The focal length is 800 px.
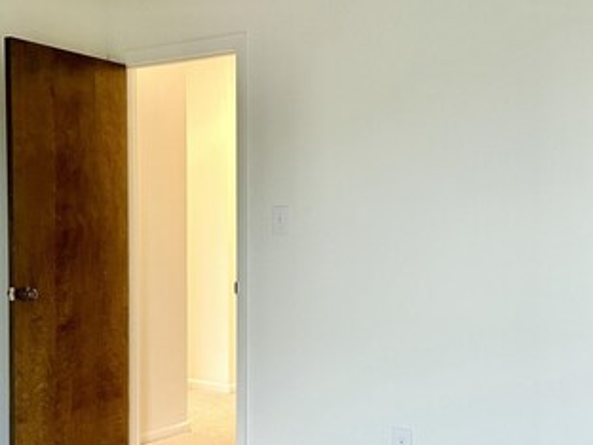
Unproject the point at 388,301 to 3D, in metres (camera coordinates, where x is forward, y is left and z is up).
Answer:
(3.21, -0.37, -0.32)

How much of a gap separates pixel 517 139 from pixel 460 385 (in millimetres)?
934

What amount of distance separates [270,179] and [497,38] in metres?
1.11

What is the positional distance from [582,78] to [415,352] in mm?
1176

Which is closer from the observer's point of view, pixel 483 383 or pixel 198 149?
pixel 483 383

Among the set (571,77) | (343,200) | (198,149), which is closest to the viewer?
(571,77)

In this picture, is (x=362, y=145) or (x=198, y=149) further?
(x=198, y=149)

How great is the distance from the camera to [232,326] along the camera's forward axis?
5433mm

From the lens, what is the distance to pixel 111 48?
4.08 m

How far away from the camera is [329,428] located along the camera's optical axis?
133 inches

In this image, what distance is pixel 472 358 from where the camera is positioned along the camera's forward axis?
3015mm

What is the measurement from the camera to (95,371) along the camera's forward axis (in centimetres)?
382

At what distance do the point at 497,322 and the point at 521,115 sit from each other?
0.75 metres

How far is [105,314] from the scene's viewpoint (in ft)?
12.7

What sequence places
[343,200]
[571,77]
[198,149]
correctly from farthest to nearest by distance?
[198,149], [343,200], [571,77]

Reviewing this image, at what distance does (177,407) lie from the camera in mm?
4458

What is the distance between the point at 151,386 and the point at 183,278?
24.5 inches

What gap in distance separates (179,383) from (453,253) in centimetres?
204

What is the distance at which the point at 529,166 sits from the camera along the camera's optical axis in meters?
2.89

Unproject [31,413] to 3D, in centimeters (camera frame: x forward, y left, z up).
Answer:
(346, 117, -84)

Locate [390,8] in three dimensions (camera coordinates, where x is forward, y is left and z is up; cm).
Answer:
(320, -37, 83)

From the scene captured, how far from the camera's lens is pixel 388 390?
10.5 feet

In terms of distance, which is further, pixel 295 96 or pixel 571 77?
pixel 295 96
